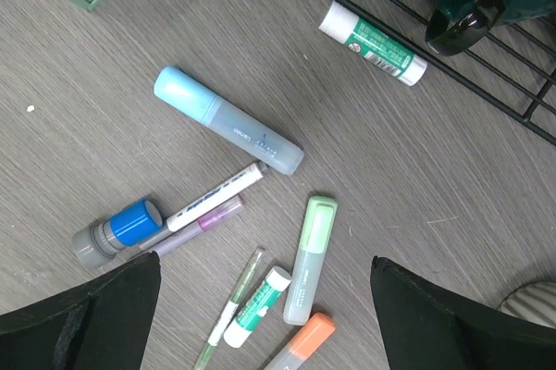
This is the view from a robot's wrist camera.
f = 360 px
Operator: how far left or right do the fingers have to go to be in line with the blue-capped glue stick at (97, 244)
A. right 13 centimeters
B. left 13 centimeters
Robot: B
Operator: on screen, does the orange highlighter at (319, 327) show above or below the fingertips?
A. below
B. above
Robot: A
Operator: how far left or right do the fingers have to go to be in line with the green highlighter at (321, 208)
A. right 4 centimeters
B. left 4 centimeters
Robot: A
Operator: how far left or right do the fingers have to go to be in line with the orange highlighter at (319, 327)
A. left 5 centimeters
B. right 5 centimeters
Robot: B
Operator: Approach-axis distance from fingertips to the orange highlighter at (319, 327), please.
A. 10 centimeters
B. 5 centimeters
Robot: B
